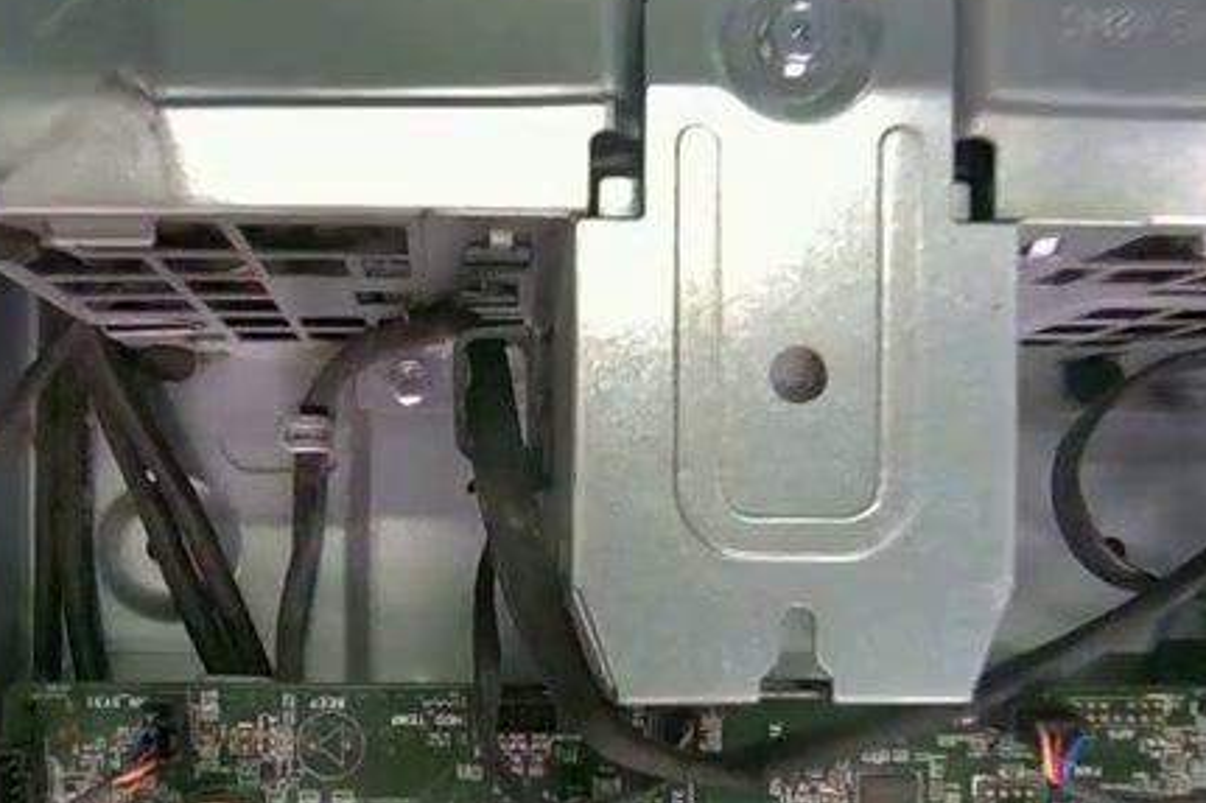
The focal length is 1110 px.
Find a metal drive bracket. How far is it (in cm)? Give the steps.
Location: (784, 356)
Edges: (577, 293), (1014, 293)
Size in pixels = 1014 - 577 = 437 px
True size ≈ 4.8 cm
Distance = focal length * true size / size in pixels = 1110 * 4.8 / 437 = 12.2 cm
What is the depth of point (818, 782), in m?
0.204
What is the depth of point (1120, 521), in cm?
21.7
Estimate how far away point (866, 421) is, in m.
0.119
